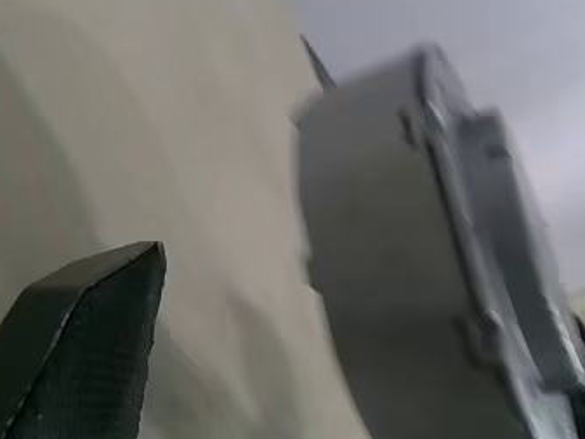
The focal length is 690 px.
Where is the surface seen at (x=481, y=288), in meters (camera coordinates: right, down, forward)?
(0.028, 0.010, 0.098)

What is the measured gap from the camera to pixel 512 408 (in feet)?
0.334

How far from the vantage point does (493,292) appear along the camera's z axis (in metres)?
0.102

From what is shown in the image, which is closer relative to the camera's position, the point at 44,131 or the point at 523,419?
the point at 523,419

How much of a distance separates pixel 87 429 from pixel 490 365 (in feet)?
0.185

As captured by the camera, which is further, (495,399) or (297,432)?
(297,432)

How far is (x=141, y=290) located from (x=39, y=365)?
1.24 inches

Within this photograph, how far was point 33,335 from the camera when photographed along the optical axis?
7.0cm

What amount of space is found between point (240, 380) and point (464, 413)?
0.154 meters

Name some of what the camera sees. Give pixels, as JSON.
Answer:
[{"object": "housing", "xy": [389, 287]}, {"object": "lid", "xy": [502, 235]}]

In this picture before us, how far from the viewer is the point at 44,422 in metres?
0.066

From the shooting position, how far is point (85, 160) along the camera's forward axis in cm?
20.7

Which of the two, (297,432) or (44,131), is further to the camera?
(297,432)

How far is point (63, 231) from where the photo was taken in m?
0.183

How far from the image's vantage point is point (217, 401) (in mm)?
227

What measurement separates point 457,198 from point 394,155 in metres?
0.011

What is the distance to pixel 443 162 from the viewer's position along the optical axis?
10.0 centimetres

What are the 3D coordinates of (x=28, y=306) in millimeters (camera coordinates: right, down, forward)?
(-28, 9, 75)
